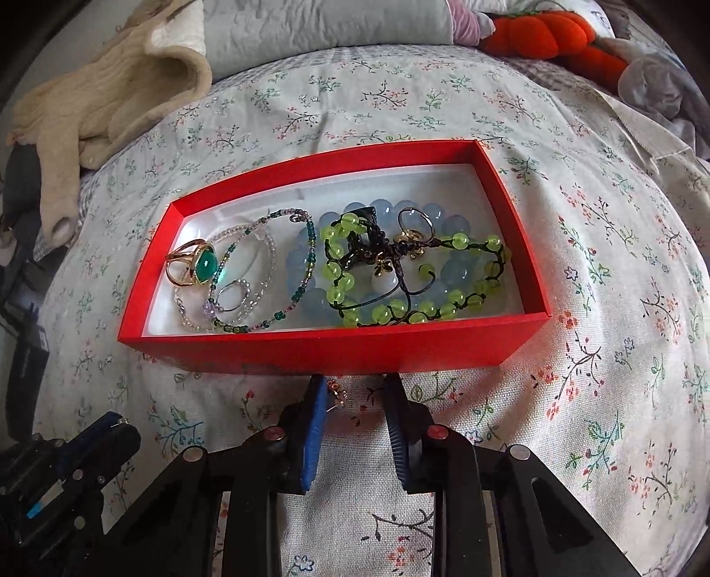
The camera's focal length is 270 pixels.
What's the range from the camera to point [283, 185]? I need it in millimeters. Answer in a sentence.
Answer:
Relative to the camera, point [283, 185] sits at a depth of 128 mm.
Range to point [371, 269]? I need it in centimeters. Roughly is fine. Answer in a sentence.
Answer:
Measured from the camera, point [371, 269] is 9 cm away.
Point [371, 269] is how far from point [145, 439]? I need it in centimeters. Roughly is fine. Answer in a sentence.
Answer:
Going straight from point [145, 439] to point [371, 269] covers 18 cm.
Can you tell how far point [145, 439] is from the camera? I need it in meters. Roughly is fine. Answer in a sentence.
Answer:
The z-distance from the camera to point [145, 439] is 0.13 m.
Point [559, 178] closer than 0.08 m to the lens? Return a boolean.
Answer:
False
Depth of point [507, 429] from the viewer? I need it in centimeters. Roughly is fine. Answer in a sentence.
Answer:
The z-distance from the camera to point [507, 429] is 10 cm.
